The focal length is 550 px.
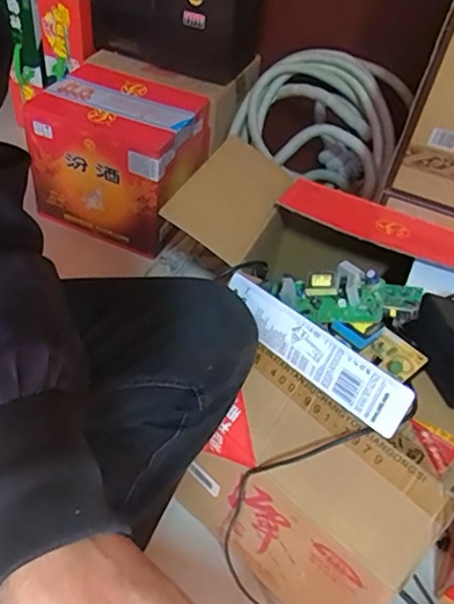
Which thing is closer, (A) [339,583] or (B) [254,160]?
(A) [339,583]

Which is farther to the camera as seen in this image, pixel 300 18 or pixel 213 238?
pixel 300 18

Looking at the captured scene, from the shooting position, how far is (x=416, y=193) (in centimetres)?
95.4

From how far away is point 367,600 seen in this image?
1.965ft

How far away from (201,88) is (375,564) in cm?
99.8

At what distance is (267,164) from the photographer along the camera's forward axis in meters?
0.993

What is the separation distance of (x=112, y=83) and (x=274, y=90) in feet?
1.187

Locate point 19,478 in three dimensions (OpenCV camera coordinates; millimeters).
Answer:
(-87, 74, 226)

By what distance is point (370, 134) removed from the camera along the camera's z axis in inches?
48.06

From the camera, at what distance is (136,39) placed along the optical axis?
1196 mm

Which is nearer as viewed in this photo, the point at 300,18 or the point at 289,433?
the point at 289,433

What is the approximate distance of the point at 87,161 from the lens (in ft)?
3.638

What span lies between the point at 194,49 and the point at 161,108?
0.169m

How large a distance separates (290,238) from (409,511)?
642mm

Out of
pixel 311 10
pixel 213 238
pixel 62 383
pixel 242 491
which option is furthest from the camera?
pixel 311 10

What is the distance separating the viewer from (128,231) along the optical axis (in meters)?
1.187

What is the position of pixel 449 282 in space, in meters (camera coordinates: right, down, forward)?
(0.339, -0.031, 0.889)

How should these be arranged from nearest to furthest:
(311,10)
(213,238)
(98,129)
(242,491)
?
(242,491) < (213,238) < (98,129) < (311,10)

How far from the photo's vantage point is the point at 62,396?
268 millimetres

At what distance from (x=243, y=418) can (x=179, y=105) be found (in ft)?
2.487

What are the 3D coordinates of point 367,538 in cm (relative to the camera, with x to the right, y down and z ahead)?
(13.5, 23.0, 56.4)

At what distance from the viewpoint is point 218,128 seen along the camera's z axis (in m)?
1.256

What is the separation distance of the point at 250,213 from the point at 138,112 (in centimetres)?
36.7
